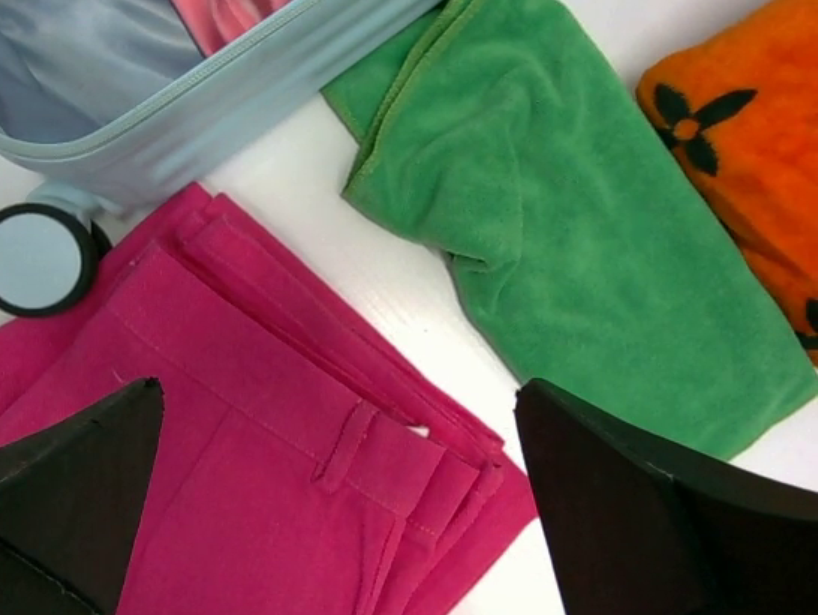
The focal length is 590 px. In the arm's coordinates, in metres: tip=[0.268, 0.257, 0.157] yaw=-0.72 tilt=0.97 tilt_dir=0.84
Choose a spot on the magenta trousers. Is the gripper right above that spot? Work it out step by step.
Magenta trousers: at (204, 507)
Where the gripper would land: (336, 381)
Error right in the image: about -0.065 m
Error up in the image: about -0.062 m
Image right, in the arm's axes = (cos(yaw), sin(yaw)) = (cos(-0.72), sin(-0.72)) = (0.752, -0.659)
Image up, in the arm's axes = (-sin(yaw), cos(yaw)) = (0.659, 0.752)
Move = error right * image right + error up * image up = -0.065 * (0.752, -0.659) + (-0.062) * (0.659, 0.752) = (-0.090, -0.004) m
New position = tip + move = (0.268, 0.257) + (-0.090, -0.004) = (0.178, 0.253) m
Distance to move = sqrt((-0.090)^2 + (-0.004)^2) = 0.090 m
Lined up (within 0.02 m)? 0.090 >= 0.02, so no
